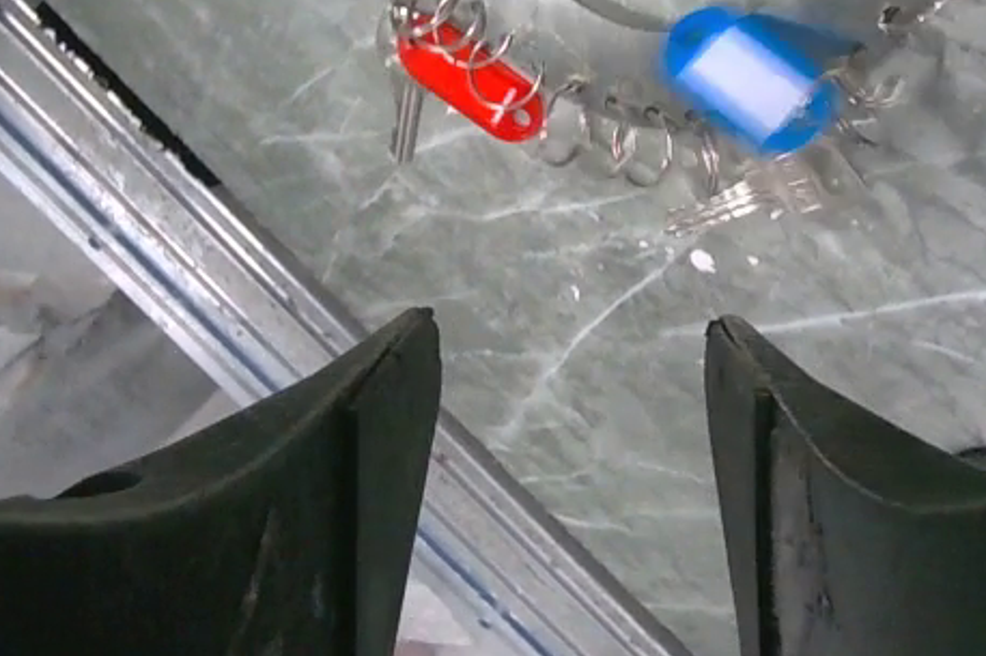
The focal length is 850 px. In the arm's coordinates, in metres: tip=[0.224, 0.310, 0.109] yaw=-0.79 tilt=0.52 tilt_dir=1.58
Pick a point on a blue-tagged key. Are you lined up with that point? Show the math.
Blue-tagged key: at (750, 69)
Going straight down, the gripper lands at: (732, 119)
Offset right in the image ≈ 0.009 m
Offset up in the image ≈ 0.023 m
Image right, in the arm's axes = (cos(yaw), sin(yaw)) = (cos(-0.79), sin(-0.79)) = (0.704, -0.710)
Image up, in the arm's axes = (-sin(yaw), cos(yaw)) = (0.710, 0.704)
Move = offset right × image right + offset up × image up = 0.009 × (0.704, -0.710) + 0.023 × (0.710, 0.704) = (0.023, 0.010) m
Goal = tip + move = (0.224, 0.310) + (0.023, 0.010) = (0.247, 0.320) m
Length of the move = √(0.023² + 0.010²) = 0.025 m
Lined up (within 0.02 m)? 0.025 ≥ 0.02, so no
